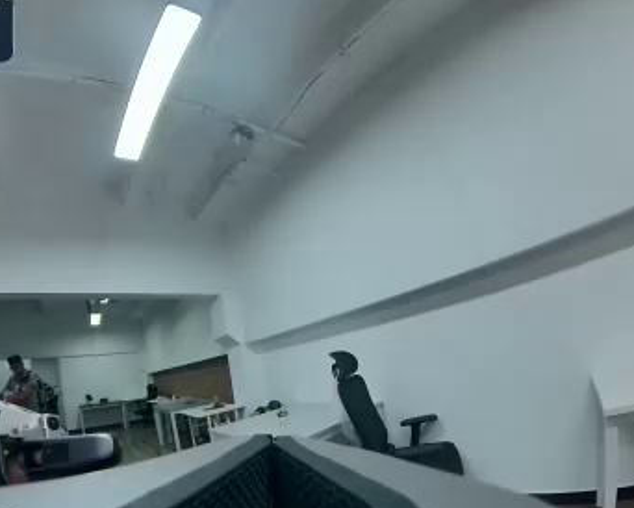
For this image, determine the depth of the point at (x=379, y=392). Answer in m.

About 1.977 m from the camera.

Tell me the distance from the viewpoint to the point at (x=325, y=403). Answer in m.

Approximately 2.305 m.

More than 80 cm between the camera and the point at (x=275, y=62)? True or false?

True.

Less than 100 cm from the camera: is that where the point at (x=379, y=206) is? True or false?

False.

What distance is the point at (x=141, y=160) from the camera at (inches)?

The depth is 91.1 in.

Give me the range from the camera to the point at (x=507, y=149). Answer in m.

Its depth is about 1.456 m.

